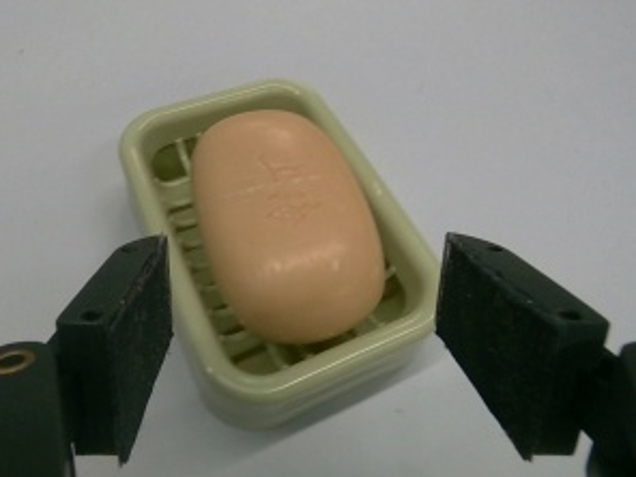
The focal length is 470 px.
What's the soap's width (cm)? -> 5.5cm
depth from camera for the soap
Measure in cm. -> 14.1cm
